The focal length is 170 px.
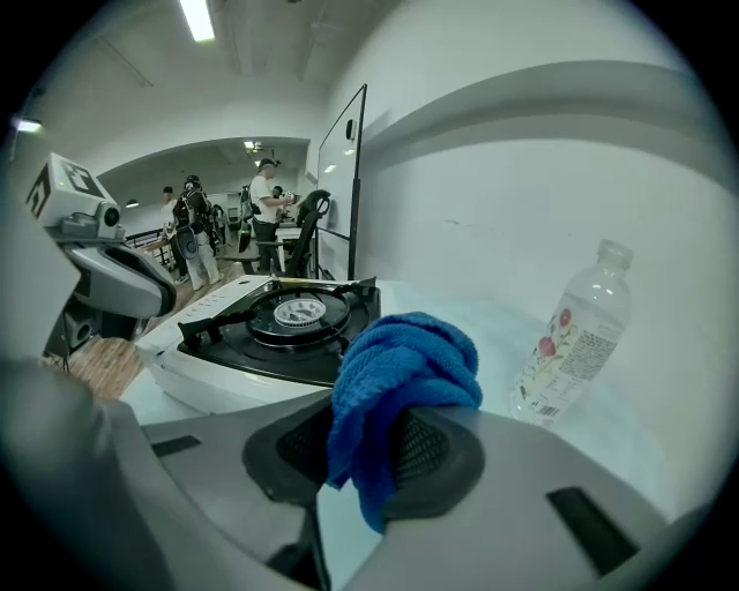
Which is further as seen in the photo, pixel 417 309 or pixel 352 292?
pixel 417 309

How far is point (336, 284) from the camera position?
30.8cm

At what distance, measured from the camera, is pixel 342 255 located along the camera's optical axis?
204.9cm

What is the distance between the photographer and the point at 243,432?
0.04 meters

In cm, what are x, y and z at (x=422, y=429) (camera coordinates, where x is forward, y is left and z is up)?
(6.5, -2.3, -5.7)

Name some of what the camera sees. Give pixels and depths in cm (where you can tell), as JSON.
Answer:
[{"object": "bottle", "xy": [575, 336]}, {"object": "stove", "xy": [260, 336], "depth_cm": 16.0}, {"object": "cloth", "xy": [397, 371], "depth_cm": 7.5}]

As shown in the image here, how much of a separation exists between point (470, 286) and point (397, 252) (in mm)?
554

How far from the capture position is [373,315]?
0.727 ft

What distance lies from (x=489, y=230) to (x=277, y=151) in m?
4.84

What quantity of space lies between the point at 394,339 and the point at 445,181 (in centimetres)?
87.2

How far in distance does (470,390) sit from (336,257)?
2.32 m

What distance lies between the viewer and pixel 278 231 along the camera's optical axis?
2.08 metres

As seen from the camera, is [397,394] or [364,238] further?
[364,238]

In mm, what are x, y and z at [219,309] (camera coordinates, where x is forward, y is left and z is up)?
(198, 208, -13)

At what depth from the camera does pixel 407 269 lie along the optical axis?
1026 mm

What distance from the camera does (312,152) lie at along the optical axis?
6.625 feet

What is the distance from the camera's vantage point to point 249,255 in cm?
94.3

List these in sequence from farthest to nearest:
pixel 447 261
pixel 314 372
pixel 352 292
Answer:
pixel 447 261
pixel 352 292
pixel 314 372
